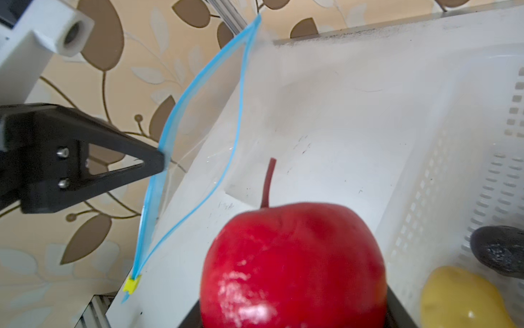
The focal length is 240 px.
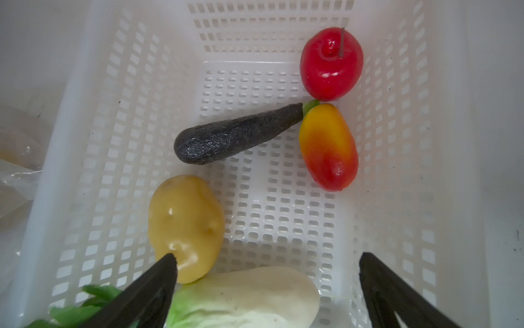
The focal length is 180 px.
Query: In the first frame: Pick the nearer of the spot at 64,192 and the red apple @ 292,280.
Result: The red apple @ 292,280
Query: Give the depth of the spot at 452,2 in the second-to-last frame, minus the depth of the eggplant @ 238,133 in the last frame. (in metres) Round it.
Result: 0.18 m
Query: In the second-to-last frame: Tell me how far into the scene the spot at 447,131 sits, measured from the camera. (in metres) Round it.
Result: ~0.20 m
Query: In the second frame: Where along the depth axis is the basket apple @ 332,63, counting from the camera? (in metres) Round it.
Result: ~0.17 m
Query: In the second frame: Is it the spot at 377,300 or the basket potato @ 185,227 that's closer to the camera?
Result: The spot at 377,300
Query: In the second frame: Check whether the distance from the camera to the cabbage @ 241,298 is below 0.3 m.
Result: Yes
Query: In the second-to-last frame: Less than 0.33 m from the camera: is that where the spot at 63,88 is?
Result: No
